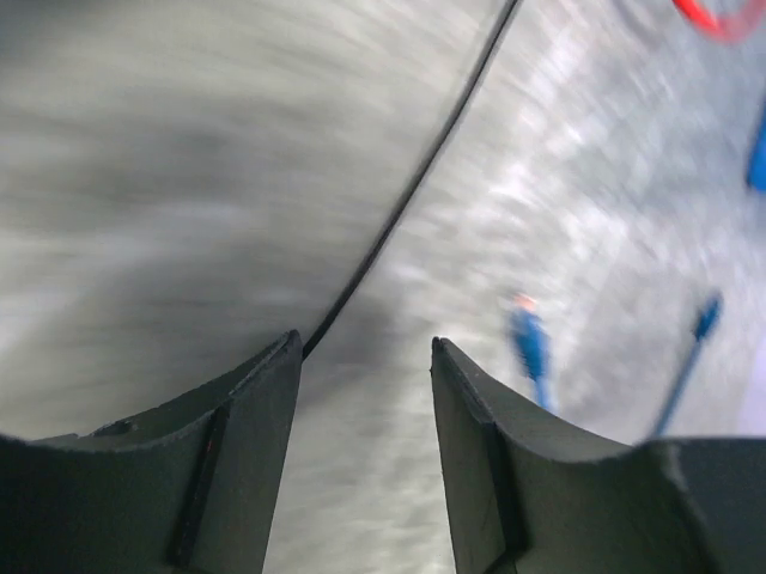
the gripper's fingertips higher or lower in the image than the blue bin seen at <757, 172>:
lower
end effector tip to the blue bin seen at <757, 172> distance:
37.7 centimeters
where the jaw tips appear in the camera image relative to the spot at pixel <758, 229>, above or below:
below
